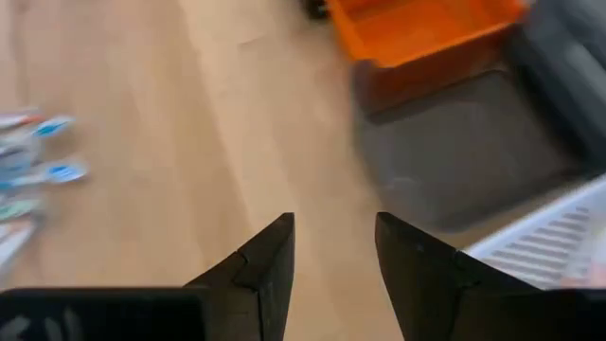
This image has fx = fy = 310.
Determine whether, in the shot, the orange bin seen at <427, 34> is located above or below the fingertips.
above
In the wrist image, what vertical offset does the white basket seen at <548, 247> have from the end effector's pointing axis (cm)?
8.9 down
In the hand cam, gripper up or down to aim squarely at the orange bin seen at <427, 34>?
up
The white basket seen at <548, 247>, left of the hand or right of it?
right
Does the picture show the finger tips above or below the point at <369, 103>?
below
